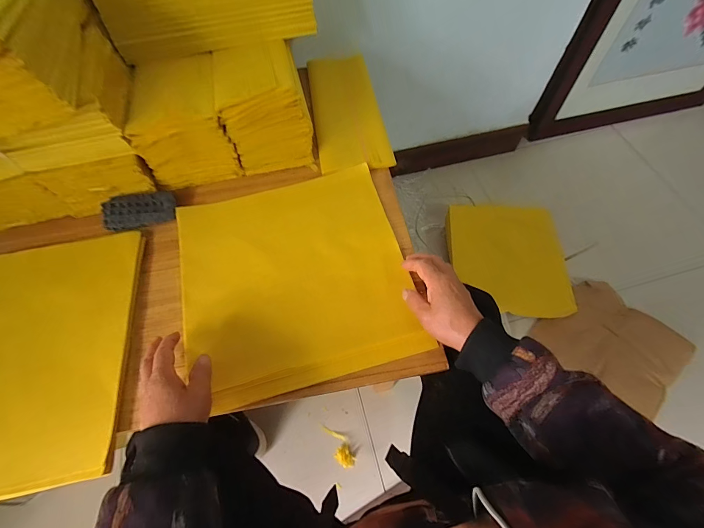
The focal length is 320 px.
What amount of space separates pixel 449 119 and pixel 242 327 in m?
0.908

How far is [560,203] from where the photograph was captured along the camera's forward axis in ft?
4.578

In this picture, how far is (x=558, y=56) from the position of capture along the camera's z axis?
87.2 cm

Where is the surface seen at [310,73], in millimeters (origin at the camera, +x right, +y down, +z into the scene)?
(-86, -394, 666)

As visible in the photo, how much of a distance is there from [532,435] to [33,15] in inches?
28.30

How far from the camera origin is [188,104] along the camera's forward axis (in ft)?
1.526

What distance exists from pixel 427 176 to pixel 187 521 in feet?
3.564

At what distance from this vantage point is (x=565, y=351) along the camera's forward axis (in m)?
0.830

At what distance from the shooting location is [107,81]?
44.0 centimetres

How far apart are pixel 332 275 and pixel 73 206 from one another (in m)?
0.445

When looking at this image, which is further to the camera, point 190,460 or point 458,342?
point 458,342

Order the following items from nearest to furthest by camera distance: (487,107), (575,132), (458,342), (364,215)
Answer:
(458,342) → (364,215) → (487,107) → (575,132)

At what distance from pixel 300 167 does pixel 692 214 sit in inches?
49.39

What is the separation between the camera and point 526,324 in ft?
2.845

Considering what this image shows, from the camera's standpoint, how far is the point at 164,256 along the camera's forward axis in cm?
50.2

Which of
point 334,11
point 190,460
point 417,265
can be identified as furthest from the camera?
point 334,11

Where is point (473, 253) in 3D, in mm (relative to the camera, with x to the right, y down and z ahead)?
(376, -32, 991)

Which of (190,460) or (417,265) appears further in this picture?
(417,265)

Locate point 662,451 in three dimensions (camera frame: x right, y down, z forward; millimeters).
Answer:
(243, 147, 252)

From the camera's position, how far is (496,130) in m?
1.053

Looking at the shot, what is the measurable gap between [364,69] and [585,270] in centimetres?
138.1

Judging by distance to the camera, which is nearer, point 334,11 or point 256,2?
point 256,2

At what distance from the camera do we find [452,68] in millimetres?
896
